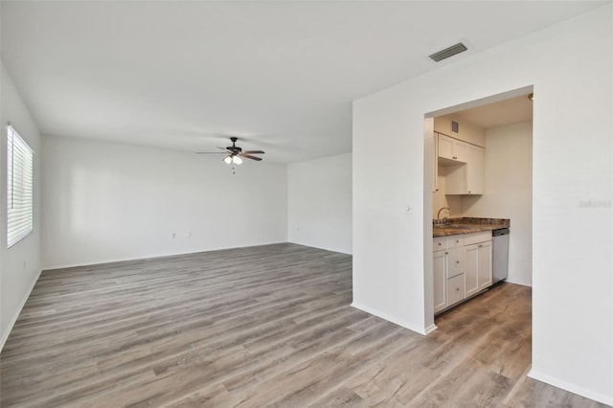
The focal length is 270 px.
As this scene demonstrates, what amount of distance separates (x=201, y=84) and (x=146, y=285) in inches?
125

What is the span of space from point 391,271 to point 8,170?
13.4ft

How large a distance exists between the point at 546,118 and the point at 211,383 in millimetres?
3084

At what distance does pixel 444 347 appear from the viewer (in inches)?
96.6

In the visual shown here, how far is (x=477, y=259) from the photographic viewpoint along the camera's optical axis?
367 cm

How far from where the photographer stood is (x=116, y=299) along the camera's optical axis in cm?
367

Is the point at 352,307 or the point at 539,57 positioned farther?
the point at 352,307

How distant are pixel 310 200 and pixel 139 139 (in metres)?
4.46

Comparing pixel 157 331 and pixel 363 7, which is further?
pixel 157 331

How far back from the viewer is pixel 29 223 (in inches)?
156

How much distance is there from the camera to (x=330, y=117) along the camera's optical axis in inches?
159

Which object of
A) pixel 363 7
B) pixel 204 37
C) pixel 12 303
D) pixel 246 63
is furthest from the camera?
pixel 12 303

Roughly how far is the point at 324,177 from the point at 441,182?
140 inches

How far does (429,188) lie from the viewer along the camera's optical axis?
2.79 meters

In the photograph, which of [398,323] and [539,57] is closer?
[539,57]

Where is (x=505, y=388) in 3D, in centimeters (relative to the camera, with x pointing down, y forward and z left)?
(129, 192, -139)

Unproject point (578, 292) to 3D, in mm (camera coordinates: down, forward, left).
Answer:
(601, 1860, -1849)

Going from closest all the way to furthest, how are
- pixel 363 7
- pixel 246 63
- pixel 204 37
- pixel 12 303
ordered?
1. pixel 363 7
2. pixel 204 37
3. pixel 246 63
4. pixel 12 303

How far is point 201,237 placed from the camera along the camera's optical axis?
280 inches

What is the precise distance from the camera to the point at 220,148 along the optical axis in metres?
6.20

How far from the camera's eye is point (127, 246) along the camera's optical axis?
605 cm

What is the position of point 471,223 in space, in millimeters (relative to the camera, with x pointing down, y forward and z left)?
(337, 4707, -2836)

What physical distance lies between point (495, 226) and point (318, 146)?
360 cm
